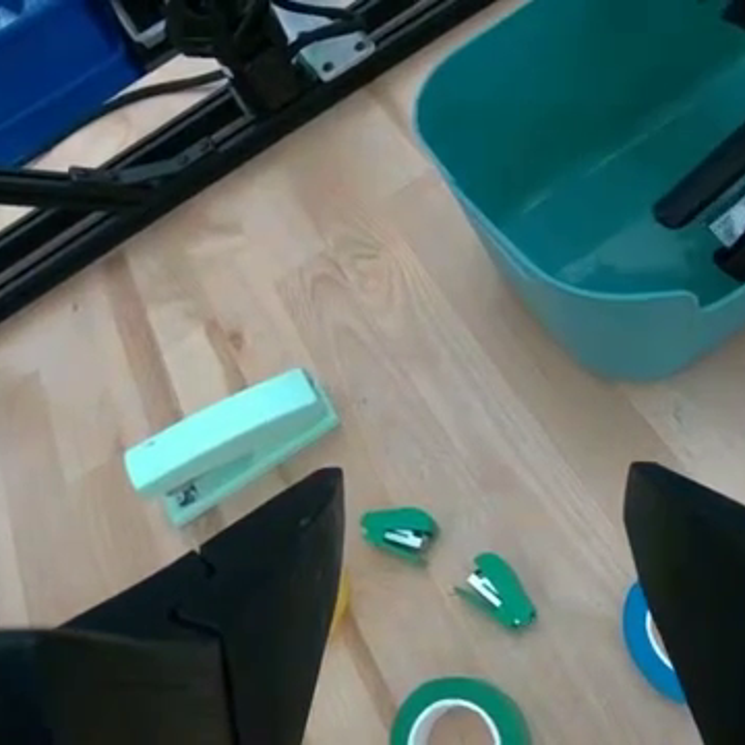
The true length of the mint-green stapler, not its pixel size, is 11.5 cm.
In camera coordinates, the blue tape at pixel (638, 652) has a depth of 29.2 cm.
